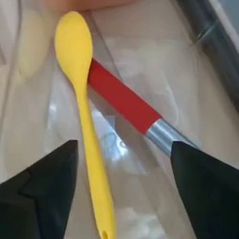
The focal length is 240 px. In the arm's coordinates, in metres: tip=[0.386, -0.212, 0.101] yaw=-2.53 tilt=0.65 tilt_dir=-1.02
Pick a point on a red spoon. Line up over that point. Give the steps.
Red spoon: at (121, 102)
Spot straight below the gripper: (108, 165)
Error right in the picture ≈ 0.007 m
Error up in the picture ≈ 0.047 m
Picture right, in the arm's axes = (cos(yaw), sin(yaw)) = (cos(-2.53), sin(-2.53)) = (-0.819, -0.574)
Picture up, in the arm's axes = (-sin(yaw), cos(yaw)) = (0.574, -0.819)
Move = error right × picture right + error up × picture up = 0.007 × (-0.819, -0.574) + 0.047 × (0.574, -0.819) = (0.021, -0.043) m
Goal = tip + move = (0.386, -0.212) + (0.021, -0.043) = (0.407, -0.255) m
Length of the move = √(0.021² + (-0.043)²) = 0.048 m
Lined up before the move (within 0.02 m)? 0.048 ≥ 0.02, so no
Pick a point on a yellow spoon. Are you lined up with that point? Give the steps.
Yellow spoon: at (83, 116)
Spot straight below the gripper: (108, 165)
Error right in the picture ≈ -0.023 m
Error up in the picture ≈ 0.040 m
Picture right, in the arm's axes = (cos(yaw), sin(yaw)) = (cos(-2.53), sin(-2.53)) = (-0.819, -0.574)
Picture up, in the arm's axes = (-sin(yaw), cos(yaw)) = (0.574, -0.819)
Move = error right × picture right + error up × picture up = -0.023 × (-0.819, -0.574) + 0.040 × (0.574, -0.819) = (0.042, -0.020) m
Goal = tip + move = (0.386, -0.212) + (0.042, -0.020) = (0.428, -0.232) m
Length of the move = √(0.042² + (-0.020)²) = 0.047 m
Lined up (within 0.02 m)? 0.047 ≥ 0.02, so no
